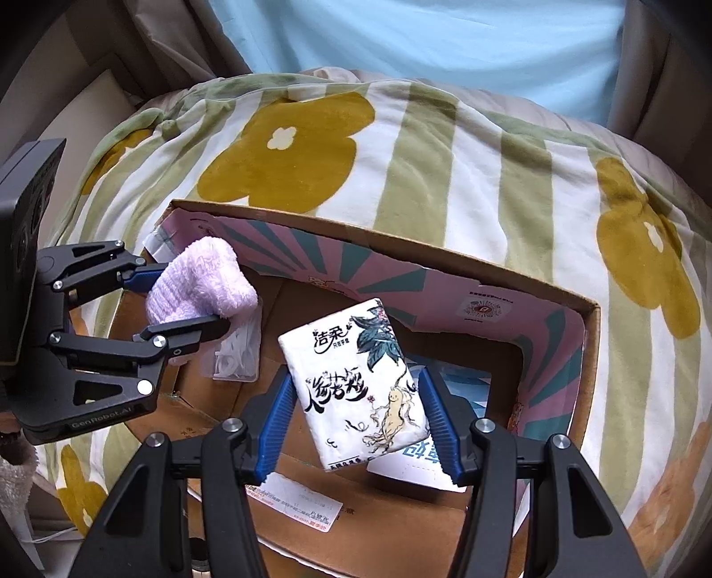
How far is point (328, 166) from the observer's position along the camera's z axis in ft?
0.959

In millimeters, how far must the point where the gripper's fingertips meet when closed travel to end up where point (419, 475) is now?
80

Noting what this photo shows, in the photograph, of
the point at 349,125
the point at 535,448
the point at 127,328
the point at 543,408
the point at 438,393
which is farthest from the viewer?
the point at 349,125

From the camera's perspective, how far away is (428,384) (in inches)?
3.76

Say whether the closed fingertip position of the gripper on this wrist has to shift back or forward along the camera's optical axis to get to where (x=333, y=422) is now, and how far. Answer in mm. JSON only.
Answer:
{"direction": "back", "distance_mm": 42}

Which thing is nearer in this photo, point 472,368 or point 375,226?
point 472,368

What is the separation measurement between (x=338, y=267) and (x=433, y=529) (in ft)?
0.596

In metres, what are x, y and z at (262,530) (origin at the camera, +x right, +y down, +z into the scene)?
(-0.047, 0.113, 0.095)

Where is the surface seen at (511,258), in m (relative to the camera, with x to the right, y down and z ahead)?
(0.149, -0.043, 0.231)

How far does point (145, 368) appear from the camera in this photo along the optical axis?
87mm

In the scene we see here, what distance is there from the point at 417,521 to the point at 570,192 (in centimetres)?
37.7

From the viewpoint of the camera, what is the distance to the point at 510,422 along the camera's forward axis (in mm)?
165

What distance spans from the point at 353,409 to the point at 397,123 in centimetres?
35.5

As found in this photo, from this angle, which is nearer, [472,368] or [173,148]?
[472,368]

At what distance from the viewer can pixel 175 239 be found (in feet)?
0.642

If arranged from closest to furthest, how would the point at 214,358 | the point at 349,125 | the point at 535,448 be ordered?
the point at 535,448 → the point at 214,358 → the point at 349,125

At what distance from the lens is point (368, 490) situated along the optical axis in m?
0.161

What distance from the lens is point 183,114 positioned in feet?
1.239

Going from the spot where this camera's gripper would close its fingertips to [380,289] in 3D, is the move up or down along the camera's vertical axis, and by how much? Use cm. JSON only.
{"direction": "up", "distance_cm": 4.6}

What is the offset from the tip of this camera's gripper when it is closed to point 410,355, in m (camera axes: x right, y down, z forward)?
(0.038, 0.001, 0.066)

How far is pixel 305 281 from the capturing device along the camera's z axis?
0.226m

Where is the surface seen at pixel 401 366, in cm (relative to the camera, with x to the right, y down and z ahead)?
(1.6, 2.3, 9.7)

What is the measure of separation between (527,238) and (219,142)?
48.1 cm

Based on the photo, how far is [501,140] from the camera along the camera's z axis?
281 mm

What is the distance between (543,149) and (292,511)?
18.28 inches

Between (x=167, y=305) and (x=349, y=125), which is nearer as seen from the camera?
(x=167, y=305)

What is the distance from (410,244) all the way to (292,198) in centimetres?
20.4
